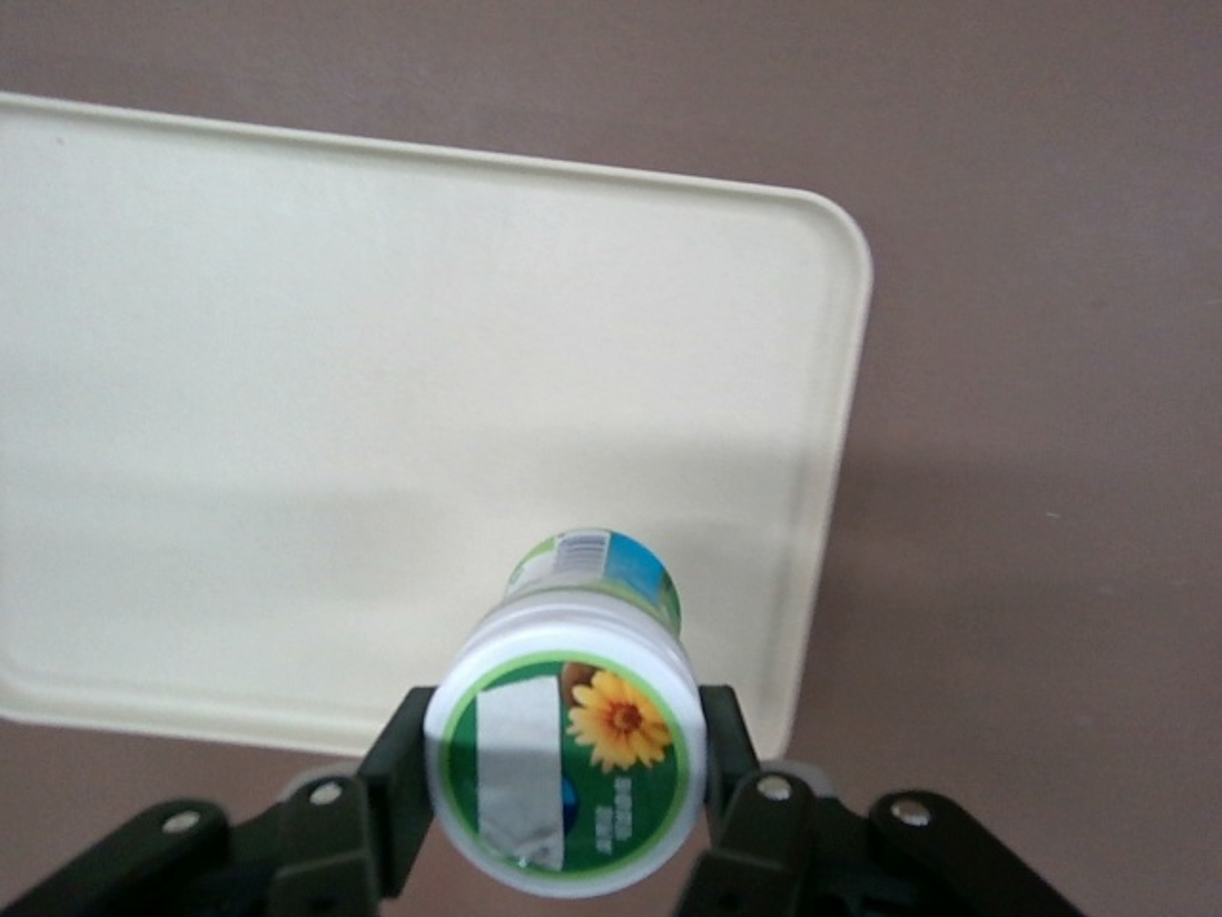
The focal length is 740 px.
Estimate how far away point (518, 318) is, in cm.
30.8
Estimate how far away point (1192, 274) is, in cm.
30.6
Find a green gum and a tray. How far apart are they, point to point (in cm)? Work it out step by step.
Green gum: at (566, 744), depth ≈ 13.0 cm
Tray: at (287, 421), depth ≈ 31.7 cm
Gap across the image ≈ 15.0 cm
Depth gap = 31.7 − 13.0 = 18.7 cm
Total distance = √(gap across the image² + depth gap²) = √(15.0² + 18.7²) = 24.0 cm
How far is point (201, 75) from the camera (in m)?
0.288
